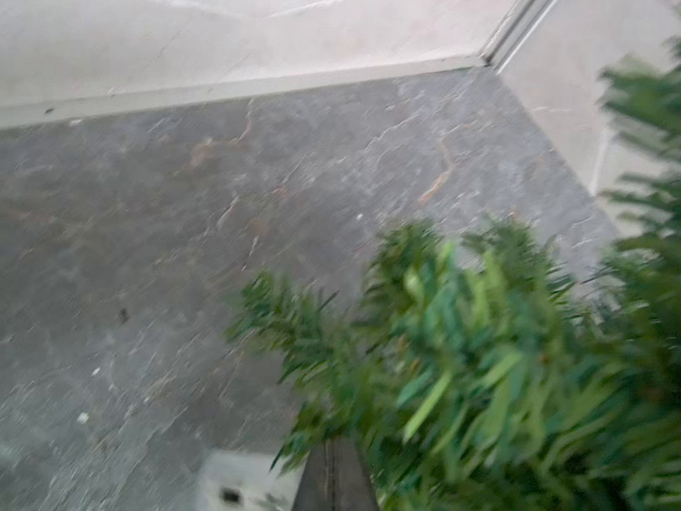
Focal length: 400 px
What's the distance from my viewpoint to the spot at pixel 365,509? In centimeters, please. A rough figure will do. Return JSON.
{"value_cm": 8}
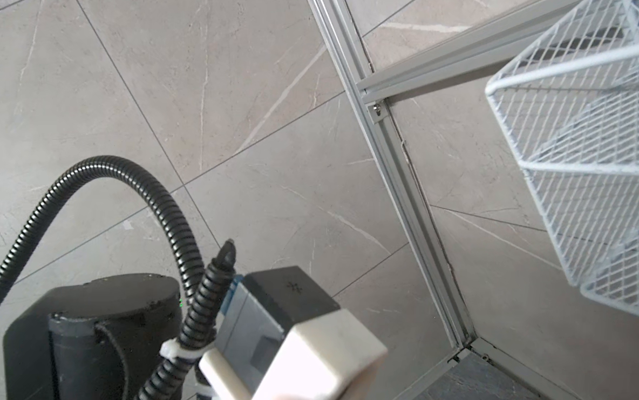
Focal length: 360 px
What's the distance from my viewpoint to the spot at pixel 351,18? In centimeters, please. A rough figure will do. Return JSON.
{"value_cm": 50}
